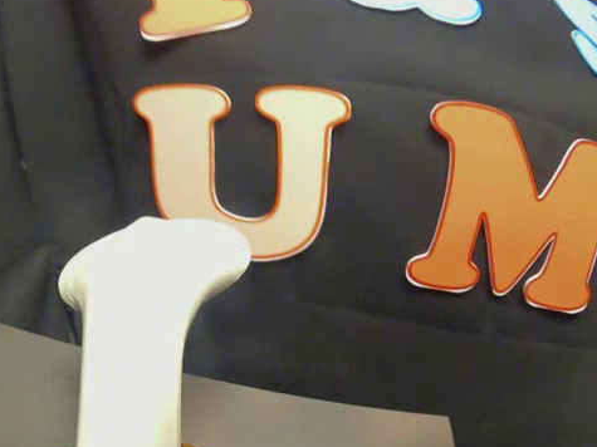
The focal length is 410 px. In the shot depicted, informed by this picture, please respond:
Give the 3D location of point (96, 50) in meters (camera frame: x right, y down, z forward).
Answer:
(-0.327, -0.385, 0.639)

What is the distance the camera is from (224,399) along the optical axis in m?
0.32

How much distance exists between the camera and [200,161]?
654 mm

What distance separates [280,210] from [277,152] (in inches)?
4.10

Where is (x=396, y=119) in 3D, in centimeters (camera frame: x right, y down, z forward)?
(16.3, -18.0, 60.8)

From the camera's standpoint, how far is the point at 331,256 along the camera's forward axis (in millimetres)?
672

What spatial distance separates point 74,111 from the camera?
0.67 metres

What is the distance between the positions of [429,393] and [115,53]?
0.90 meters

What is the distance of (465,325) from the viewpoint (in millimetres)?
659

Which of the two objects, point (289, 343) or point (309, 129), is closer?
point (309, 129)

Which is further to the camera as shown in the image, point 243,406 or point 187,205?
point 187,205

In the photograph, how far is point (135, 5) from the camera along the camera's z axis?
59.9cm

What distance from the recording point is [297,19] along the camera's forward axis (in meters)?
0.58

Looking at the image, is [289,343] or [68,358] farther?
[289,343]

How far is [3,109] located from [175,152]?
372 mm

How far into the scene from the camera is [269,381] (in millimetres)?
757

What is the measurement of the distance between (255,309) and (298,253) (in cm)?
14.6

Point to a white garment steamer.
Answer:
[133,409]
